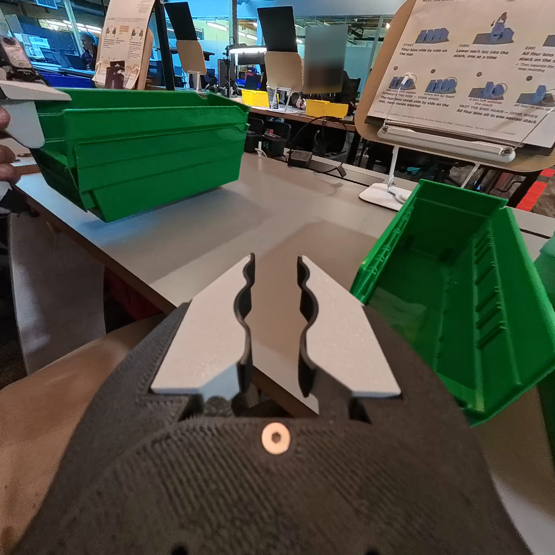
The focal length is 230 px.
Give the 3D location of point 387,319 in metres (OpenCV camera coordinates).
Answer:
(0.121, 0.046, 0.257)

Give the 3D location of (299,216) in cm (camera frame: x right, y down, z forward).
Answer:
(4.2, -11.4, 43.8)

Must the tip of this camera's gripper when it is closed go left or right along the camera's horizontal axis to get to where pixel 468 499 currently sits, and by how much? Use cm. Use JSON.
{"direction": "right", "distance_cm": 3.7}

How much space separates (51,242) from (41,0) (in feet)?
23.21

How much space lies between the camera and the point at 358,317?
87 mm

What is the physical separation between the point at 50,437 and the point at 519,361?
397mm

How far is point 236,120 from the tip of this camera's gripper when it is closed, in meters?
0.35

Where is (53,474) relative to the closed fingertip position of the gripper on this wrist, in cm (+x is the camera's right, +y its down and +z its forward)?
(-20.8, 19.8, 6.4)

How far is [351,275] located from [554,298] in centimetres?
20.1

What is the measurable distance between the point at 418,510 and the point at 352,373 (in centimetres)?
3.0

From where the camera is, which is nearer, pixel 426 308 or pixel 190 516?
pixel 190 516

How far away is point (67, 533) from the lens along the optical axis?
0.125 ft

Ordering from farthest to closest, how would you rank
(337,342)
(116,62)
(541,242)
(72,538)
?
(116,62) > (541,242) > (337,342) > (72,538)

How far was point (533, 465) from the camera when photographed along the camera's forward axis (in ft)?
0.54

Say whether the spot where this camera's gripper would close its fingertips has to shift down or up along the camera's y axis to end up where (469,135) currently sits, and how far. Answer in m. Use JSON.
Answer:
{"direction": "up", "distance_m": 0.221}

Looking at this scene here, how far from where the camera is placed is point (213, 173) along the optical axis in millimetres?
423

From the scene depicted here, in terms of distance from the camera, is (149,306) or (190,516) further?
(149,306)

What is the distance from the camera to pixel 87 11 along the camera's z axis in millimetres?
4435

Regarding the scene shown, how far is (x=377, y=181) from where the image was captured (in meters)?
0.67

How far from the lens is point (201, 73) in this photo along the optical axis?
7.455ft

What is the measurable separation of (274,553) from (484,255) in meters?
0.32

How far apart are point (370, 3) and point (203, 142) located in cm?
758.5

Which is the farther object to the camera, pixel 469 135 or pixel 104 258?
pixel 469 135

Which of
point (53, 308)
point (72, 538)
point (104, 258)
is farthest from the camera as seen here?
point (53, 308)

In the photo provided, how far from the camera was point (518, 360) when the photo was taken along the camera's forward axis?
0.439 ft

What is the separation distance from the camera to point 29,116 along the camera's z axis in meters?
0.26

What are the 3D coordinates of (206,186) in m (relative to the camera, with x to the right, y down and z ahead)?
(-0.130, -0.167, 0.428)
